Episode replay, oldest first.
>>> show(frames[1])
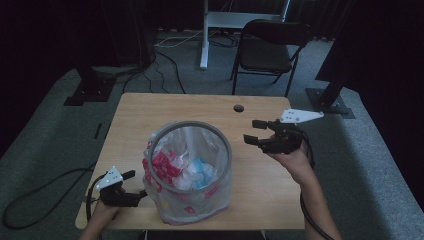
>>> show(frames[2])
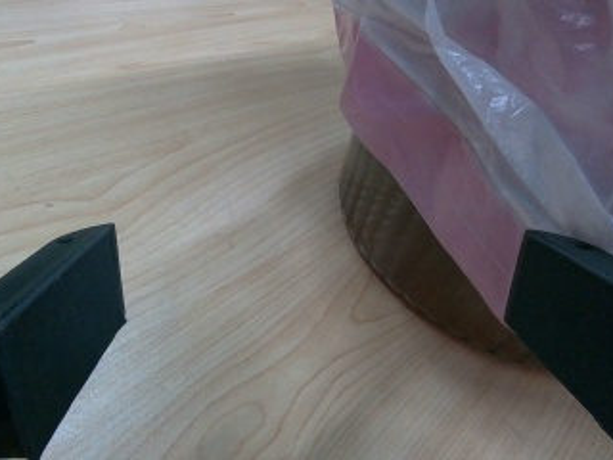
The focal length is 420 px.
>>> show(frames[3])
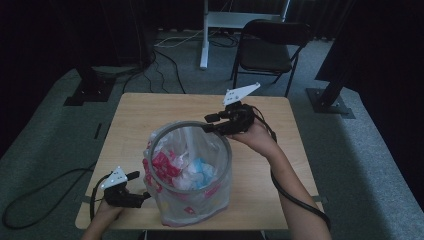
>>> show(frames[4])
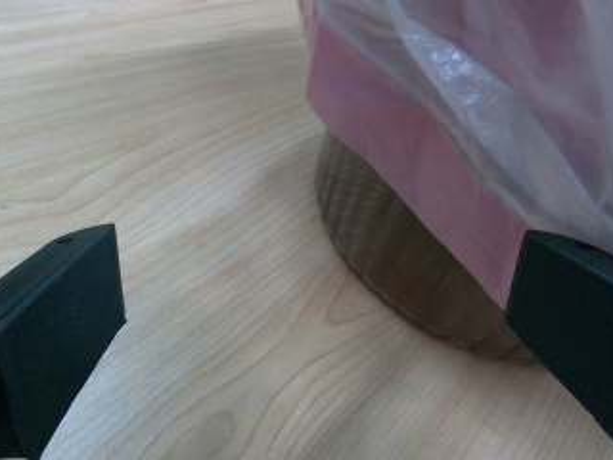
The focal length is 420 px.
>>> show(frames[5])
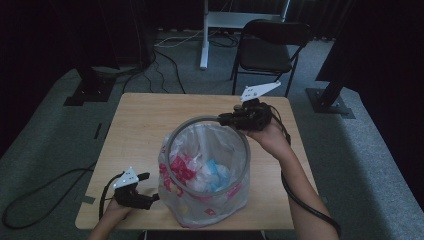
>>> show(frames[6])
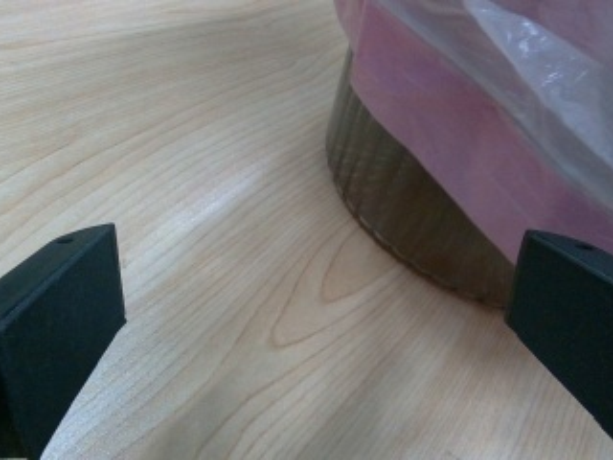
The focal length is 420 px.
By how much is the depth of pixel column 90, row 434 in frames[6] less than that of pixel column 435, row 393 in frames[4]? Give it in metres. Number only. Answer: 0.045
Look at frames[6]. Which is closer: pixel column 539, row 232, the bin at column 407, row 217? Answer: pixel column 539, row 232
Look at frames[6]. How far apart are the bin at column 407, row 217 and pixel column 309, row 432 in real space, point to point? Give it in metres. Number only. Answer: 0.089
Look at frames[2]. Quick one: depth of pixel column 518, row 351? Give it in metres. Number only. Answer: 0.174
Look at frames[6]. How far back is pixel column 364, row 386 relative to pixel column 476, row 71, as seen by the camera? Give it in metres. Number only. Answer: 0.049
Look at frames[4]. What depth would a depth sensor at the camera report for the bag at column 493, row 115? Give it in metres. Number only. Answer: 0.094
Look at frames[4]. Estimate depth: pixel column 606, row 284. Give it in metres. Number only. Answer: 0.074
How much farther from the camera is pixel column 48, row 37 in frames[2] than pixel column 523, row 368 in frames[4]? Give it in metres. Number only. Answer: 0.100
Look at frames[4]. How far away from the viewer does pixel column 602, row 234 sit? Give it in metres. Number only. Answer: 0.086
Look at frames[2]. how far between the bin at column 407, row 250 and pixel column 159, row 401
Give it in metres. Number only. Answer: 0.110
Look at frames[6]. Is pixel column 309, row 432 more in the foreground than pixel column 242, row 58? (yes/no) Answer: Yes
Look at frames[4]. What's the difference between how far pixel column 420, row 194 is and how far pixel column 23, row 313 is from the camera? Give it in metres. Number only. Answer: 0.075
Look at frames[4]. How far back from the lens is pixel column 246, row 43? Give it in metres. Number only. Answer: 0.319
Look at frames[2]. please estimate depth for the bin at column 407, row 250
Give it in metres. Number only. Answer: 0.175
